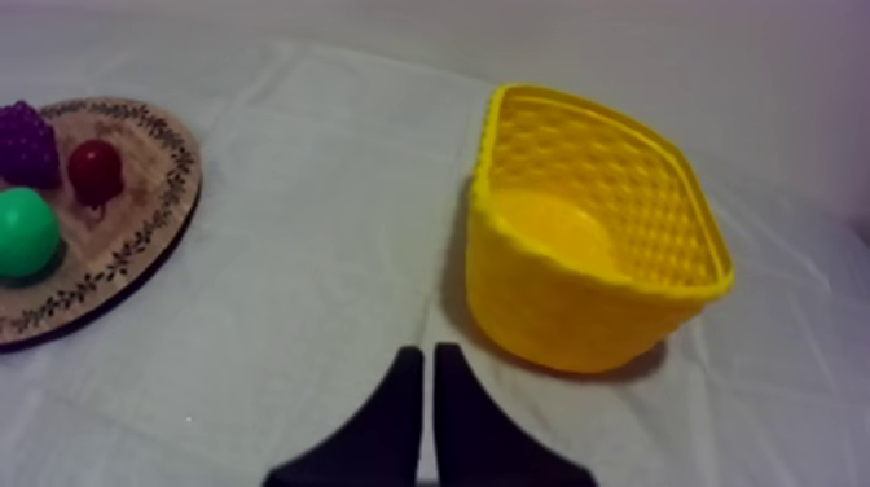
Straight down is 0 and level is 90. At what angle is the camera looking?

47°

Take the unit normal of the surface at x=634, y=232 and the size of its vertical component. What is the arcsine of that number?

16°

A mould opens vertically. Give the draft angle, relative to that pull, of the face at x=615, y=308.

5°

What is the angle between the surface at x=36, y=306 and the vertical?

83°

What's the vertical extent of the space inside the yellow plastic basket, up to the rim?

0.10 m

